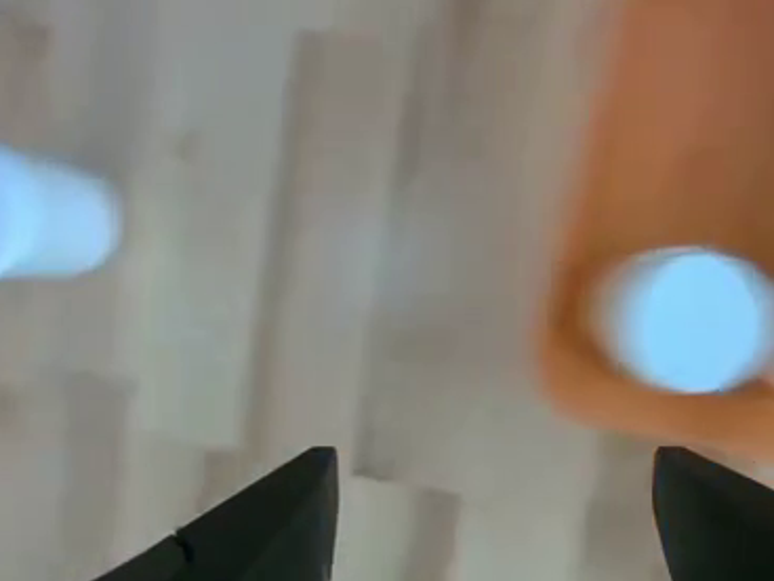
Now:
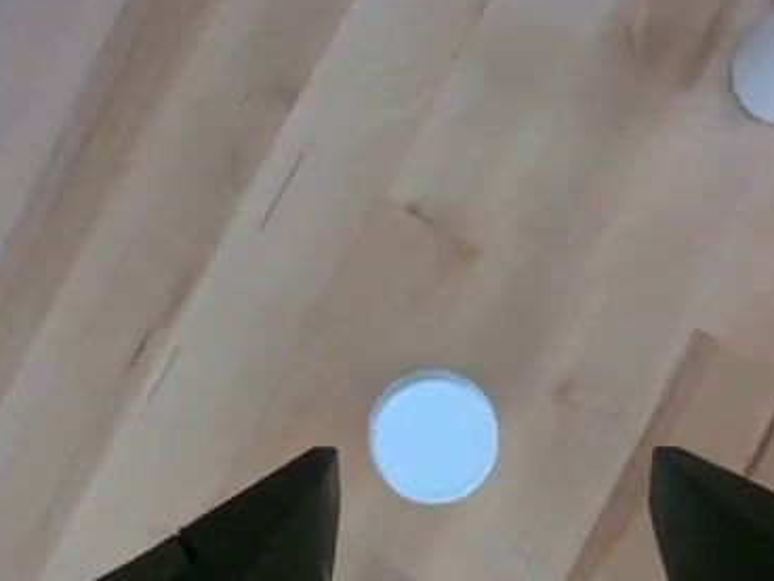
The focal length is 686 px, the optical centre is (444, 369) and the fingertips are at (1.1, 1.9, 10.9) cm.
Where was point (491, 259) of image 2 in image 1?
[66, 36]
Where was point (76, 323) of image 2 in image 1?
out of view
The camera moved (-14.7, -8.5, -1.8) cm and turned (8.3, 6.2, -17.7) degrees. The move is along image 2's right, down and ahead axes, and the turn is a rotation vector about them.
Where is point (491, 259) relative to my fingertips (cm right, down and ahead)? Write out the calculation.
Same point in image 1: (66, 36)
Lens distortion: small
Corrected for the turn = (66, 36) rotated by (-8.3, -6.2, 17.7) degrees = (101, 29)
Disparity in x = 101 - 491 = -390 px
Pixels from centre = 101 - 444 = -343 px
Depth = (focal length * move right - pixels from centre * move ahead) / disparity = (686 * (-14.7) - (-343) * (-1.8)) / (-390) = (-10084.2 - 617.4) / (-390) = -10701.6 / (-390) = 27.4 cm
Right of the camera = (x - centre x) * depth / focal length = (491 - 444) * 27.4 / 686 = 1.9 cm
Down from the camera = (y - centre y) * depth / focal length = (259 - 369) * 27.4 / 686 = -4.4 cm
From the fingertips = (right, down, depth) - fingertips = (1.9, -4.4, 27.4) - (1.1, 1.9, 10.9) = (0.8, -6.3, 16.5) cm
Between the fingers? no
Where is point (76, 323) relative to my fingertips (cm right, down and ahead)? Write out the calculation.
Same point in image 1: out of view, so can't triangulate
Depth by eye ~ 26.7 cm
Right of the camera = (x - centre x) * depth / focal length = (76 - 444) * 26.7 / 686 = -14.3 cm
Down from the camera = (y - centre y) * depth / focal length = (323 - 369) * 26.7 / 686 = -1.8 cm
From the fingertips = (right, down, depth) - fingertips = (-14.3, -1.8, 26.7) - (1.1, 1.9, 10.9) = (-15.4, -3.7, 15.8) cm
Between the fingers? no
